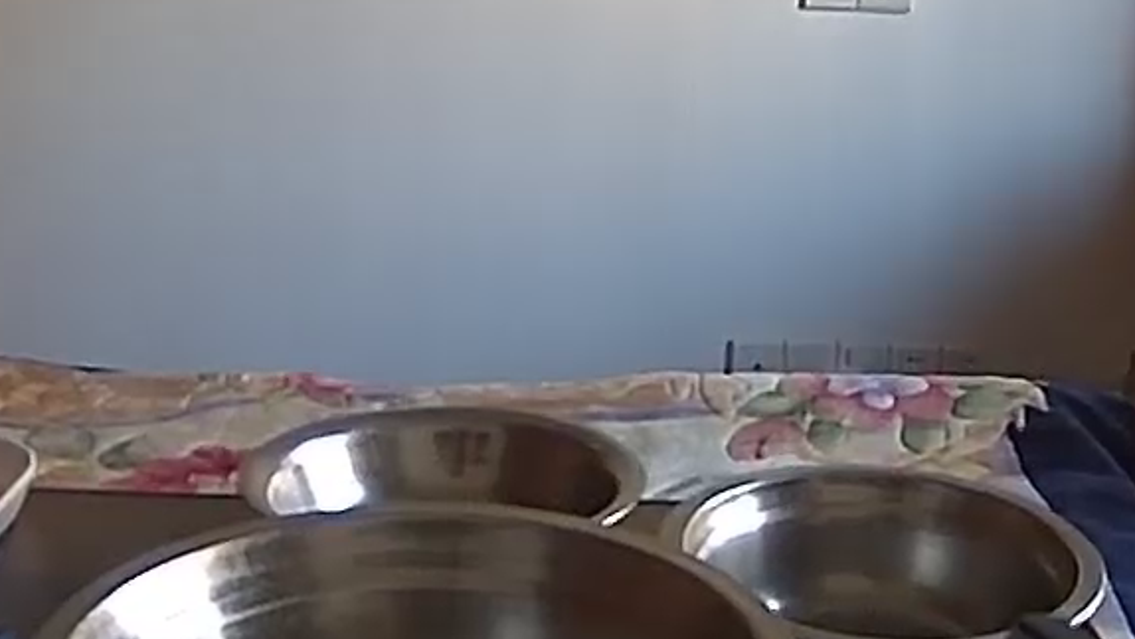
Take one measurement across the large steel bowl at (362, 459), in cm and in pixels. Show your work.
True size ≈ 13.7 cm
Opposite edges: (248, 458), (639, 467)
Apparent size = sqrt((639 - 248)^2 + (467 - 458)^2) = 391 px
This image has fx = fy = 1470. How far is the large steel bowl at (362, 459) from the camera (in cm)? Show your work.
Depth = focal length * true size / apparent size = 1470 * 13.7 / 391 = 51.5 cm
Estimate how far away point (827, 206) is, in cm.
227.7
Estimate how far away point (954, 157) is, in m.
2.251
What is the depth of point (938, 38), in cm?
221.3
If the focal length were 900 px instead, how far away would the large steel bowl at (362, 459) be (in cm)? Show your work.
Depth = focal length * true size / apparent size = 900 * 13.7 / 391 = 31.5 cm
